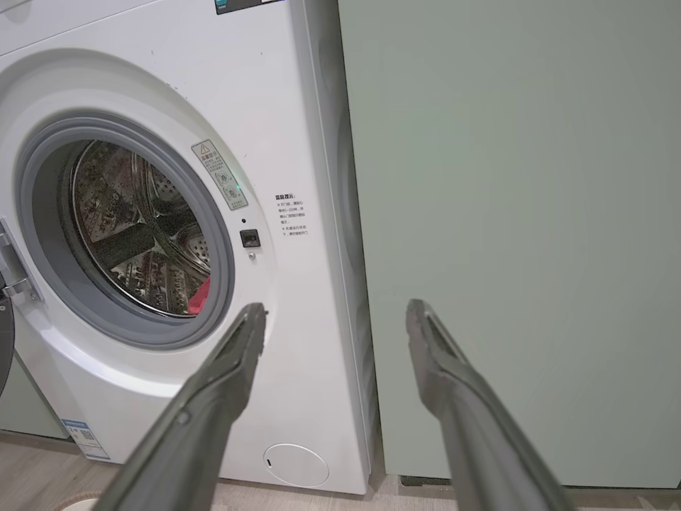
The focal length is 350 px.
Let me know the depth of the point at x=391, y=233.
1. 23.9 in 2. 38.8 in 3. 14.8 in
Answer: 3. 14.8 in
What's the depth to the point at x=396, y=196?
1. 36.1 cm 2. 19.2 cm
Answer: 1. 36.1 cm
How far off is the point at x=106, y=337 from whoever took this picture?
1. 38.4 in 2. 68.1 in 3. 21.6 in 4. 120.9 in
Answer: 3. 21.6 in
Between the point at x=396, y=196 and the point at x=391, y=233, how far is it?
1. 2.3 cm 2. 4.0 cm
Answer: 2. 4.0 cm
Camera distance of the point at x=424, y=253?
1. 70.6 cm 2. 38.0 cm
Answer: 2. 38.0 cm
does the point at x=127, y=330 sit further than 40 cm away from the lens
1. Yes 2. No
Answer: 1. Yes
